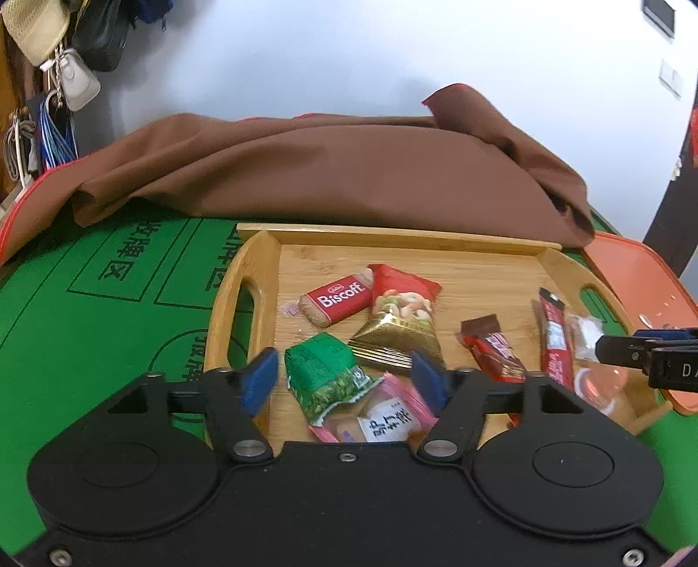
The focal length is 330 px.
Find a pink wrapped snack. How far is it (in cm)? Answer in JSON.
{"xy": [384, 418], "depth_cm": 15.2}
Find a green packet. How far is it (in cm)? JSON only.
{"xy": [325, 374], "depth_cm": 17.1}
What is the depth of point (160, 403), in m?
0.074
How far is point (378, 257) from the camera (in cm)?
30.3
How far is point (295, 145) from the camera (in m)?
0.328
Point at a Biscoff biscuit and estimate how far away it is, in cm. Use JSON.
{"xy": [338, 300], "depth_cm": 24.1}
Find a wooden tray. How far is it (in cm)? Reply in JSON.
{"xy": [436, 237], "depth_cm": 31.8}
